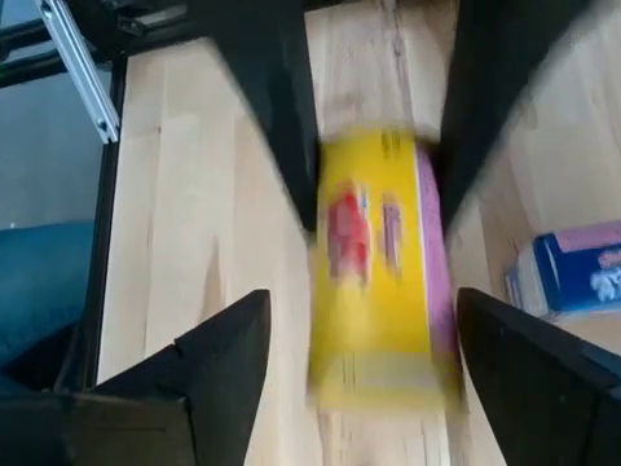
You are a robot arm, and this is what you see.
Question: What side-to-side motion aligns the claw with the blue cereal box near (603,266)?
Answer: 4.7 inches to the right

Question: Robot, how far forward along the tool axis is the blue cereal box near (603,266) from your fingertips?
Answer: 3.2 inches

Question: What distance separates the yellow cereal box near (382,350) from the camera?
Answer: 3.5 inches

